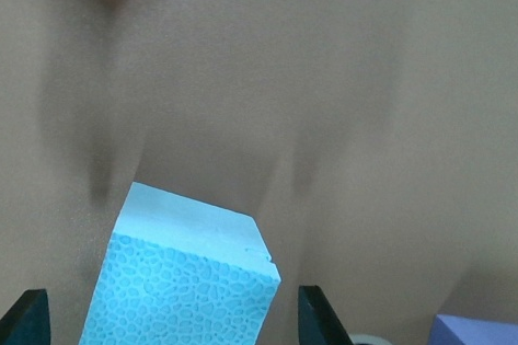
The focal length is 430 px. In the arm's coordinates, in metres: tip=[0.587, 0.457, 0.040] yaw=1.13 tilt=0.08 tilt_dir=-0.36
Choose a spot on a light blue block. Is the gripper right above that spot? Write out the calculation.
Light blue block: at (188, 282)
Going straight down, the gripper lands at: (173, 295)
Gap right in the picture ≈ 0.006 m
Gap up in the picture ≈ 0.017 m
Picture right, in the arm's axes = (cos(yaw), sin(yaw)) = (cos(1.13), sin(1.13)) = (0.427, 0.904)
Picture up, in the arm's axes = (-sin(yaw), cos(yaw)) = (-0.904, 0.427)
Move = gap right × picture right + gap up × picture up = 0.006 × (0.427, 0.904) + 0.017 × (-0.904, 0.427) = (-0.013, 0.013) m
New position = tip + move = (0.587, 0.457) + (-0.013, 0.013) = (0.574, 0.470) m
Length of the move = √((-0.013)² + 0.013²) = 0.018 m
Lined up (within 0.02 m)? 0.018 < 0.02, so yes
